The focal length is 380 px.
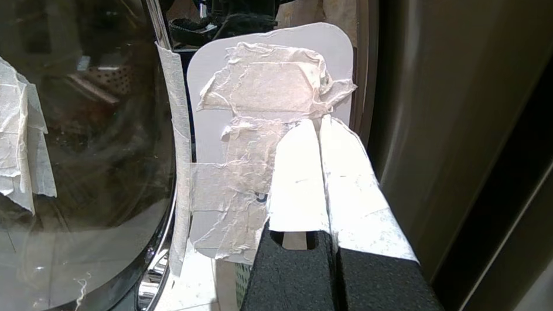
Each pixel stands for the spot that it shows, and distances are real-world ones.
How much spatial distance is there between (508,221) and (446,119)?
97mm

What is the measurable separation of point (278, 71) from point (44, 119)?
0.09 meters

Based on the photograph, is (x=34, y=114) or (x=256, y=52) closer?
(x=256, y=52)

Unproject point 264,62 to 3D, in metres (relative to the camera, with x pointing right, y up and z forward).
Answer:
(-0.004, 0.027, 0.109)

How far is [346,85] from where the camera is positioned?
0.11 meters

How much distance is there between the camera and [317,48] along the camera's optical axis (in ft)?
0.35

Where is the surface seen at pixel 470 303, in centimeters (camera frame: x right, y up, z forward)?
(11.6, -8.8, 22.4)

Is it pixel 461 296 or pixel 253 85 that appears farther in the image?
pixel 461 296

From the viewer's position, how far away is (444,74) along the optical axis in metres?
0.12

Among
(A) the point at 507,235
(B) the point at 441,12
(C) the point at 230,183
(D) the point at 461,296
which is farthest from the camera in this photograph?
(D) the point at 461,296

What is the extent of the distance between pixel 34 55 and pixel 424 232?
0.574 ft

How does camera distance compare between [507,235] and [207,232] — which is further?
[507,235]

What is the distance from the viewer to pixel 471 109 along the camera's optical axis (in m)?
0.13

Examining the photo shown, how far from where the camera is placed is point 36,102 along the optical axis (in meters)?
0.14

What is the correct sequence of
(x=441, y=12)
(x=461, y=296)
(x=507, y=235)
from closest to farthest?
(x=441, y=12), (x=507, y=235), (x=461, y=296)

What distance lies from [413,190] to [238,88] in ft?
0.28

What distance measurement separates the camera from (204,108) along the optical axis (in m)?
0.11

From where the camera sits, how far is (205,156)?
0.12m

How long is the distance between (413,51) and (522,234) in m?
0.13

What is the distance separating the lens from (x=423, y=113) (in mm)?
126

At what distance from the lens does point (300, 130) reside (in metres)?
0.11

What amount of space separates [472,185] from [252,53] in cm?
11.7

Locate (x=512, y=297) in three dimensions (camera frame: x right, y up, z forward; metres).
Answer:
(0.125, -0.075, 0.198)
